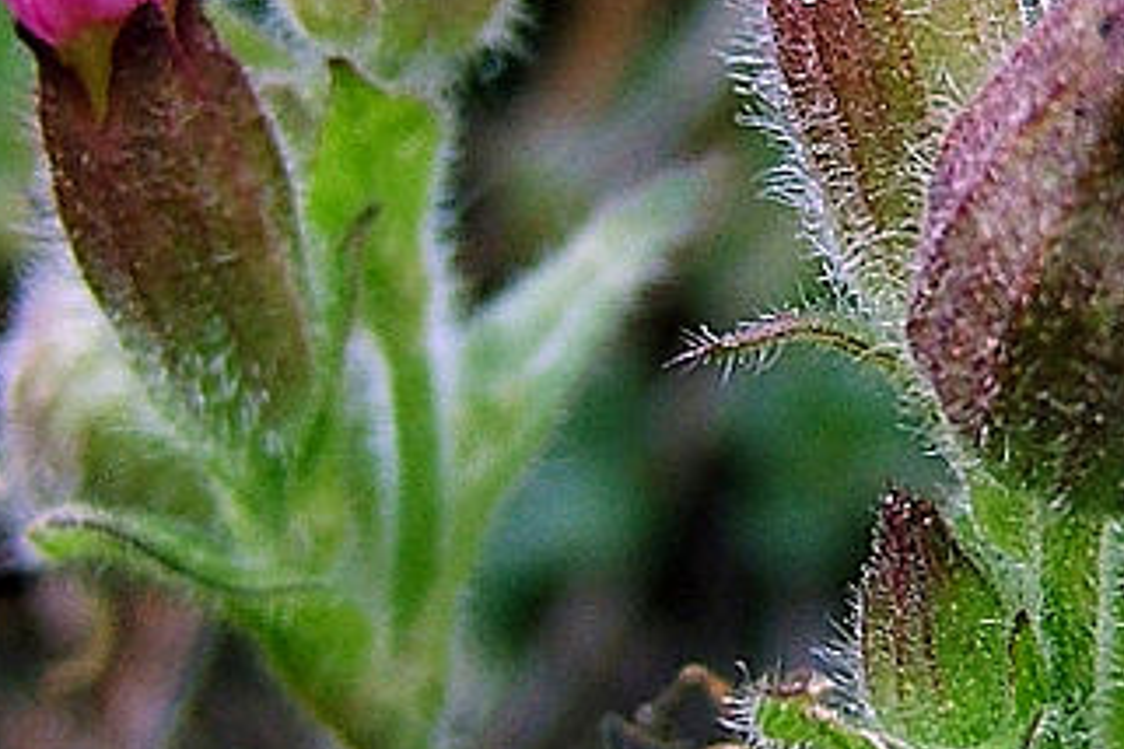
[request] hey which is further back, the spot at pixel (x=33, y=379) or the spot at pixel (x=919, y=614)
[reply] My answer is the spot at pixel (x=33, y=379).
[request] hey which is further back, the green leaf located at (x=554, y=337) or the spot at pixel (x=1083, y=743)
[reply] My answer is the green leaf located at (x=554, y=337).
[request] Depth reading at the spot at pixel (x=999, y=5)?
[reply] It's 101 mm away.
